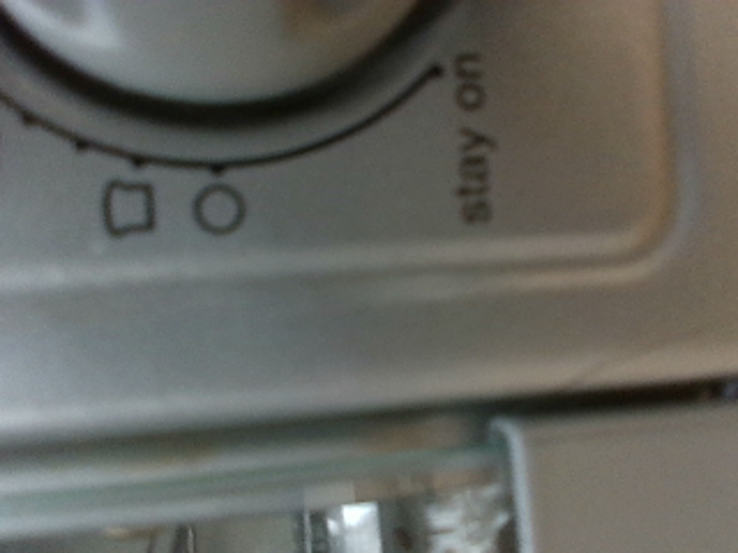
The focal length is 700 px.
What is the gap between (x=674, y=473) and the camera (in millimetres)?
53

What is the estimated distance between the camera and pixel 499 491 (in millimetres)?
53

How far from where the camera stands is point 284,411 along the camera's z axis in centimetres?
4.9

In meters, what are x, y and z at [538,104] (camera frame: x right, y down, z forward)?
(0.011, -0.012, 0.051)

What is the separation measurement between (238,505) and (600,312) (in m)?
0.030

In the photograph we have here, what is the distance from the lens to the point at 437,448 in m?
0.054

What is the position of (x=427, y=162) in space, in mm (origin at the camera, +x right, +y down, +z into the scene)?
(3, -8, 50)

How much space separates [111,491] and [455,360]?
2.6 cm

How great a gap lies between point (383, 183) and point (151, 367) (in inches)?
0.80

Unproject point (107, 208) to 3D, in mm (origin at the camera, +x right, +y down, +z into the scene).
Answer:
(-18, -4, 47)

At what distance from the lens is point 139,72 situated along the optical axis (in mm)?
46

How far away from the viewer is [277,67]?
4.7cm

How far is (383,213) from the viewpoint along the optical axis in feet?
0.162

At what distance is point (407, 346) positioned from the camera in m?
0.050

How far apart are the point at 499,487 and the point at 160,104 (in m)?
0.036

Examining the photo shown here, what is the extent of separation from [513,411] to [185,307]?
0.025 m

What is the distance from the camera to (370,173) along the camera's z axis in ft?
0.162
